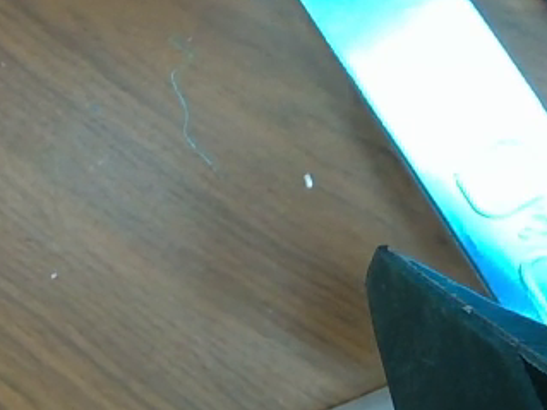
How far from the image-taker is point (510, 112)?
0.199m

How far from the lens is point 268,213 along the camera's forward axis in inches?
10.16

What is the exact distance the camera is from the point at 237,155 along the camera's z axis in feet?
0.850

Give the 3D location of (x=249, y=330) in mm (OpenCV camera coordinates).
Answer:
(-10, 48, 260)

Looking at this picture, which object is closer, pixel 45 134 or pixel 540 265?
pixel 540 265

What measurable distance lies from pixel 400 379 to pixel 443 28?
0.365ft

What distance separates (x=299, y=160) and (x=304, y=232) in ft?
0.088

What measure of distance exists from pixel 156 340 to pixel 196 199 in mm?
58

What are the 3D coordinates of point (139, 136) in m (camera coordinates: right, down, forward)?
(-0.054, -0.027, 0.265)

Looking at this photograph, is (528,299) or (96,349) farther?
(96,349)

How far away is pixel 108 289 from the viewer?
0.879ft

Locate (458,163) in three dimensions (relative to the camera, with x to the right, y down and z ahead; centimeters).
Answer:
(5.2, -1.2, 20.1)

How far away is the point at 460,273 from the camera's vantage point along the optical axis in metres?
0.249

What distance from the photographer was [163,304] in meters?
0.265

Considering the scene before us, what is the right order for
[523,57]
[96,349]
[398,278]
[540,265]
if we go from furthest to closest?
1. [96,349]
2. [523,57]
3. [540,265]
4. [398,278]

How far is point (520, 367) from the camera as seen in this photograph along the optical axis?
0.087 meters

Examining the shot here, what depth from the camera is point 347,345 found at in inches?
10.03

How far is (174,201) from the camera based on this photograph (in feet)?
0.863

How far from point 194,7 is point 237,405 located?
0.508 feet

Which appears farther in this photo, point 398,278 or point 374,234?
point 374,234

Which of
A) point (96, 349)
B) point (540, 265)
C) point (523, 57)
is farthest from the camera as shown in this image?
point (96, 349)

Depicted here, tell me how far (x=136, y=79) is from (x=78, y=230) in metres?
0.066

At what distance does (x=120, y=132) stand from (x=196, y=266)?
2.42 inches
